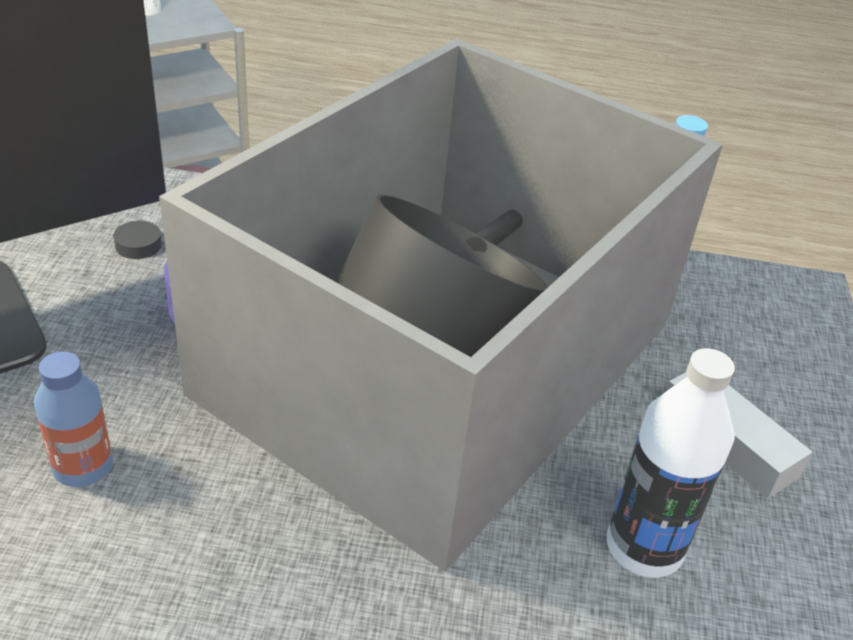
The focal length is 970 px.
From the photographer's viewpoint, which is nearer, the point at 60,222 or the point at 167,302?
the point at 60,222

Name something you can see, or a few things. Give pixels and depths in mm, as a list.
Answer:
- pot [438, 274]: 781 mm

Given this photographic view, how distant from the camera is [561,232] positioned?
41.00 inches

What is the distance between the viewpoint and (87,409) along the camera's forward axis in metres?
0.769

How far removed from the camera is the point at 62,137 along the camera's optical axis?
886 millimetres

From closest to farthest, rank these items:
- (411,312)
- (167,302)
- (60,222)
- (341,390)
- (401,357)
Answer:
1. (401,357)
2. (341,390)
3. (411,312)
4. (60,222)
5. (167,302)

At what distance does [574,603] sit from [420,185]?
0.492 m

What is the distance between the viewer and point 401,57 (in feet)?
11.135

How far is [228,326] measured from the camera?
0.792 metres

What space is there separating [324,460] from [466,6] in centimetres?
324.9

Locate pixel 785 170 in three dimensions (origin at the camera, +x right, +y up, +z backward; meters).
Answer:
(1.111, 0.462, -3.012)

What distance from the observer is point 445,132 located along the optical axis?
105.8cm

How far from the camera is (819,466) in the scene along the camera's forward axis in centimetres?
89.6

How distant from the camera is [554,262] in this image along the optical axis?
106.9 centimetres

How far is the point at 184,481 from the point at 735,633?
46.3 cm

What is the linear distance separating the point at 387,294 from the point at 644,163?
0.307 m

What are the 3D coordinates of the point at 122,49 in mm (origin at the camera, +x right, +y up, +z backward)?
(-271, 240, -867)
